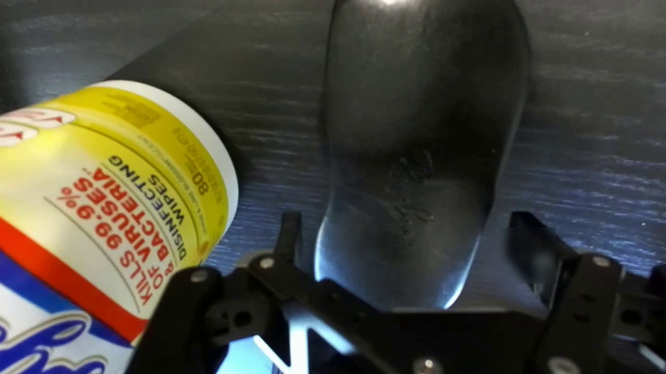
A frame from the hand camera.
Q1. Distance of the black spectacle case at (424, 114) from the lens in mm? No need to be exact.
A1. 138

Q2. Tell me the distance from the viewpoint to the spot at (550, 246). Give it in mm. No need to be exact.
A2. 130

Q3. Who's closer to the camera, the spot at (529, 340) or the spot at (203, 22)?
A3. spot at (529, 340)

Q4. Camera distance of the spot at (82, 107) in mm? No need to be exact.
A4. 153

Q5. Which of these is closer to the viewer: the spot at (372, 343) or the spot at (413, 151)?
A5. spot at (372, 343)

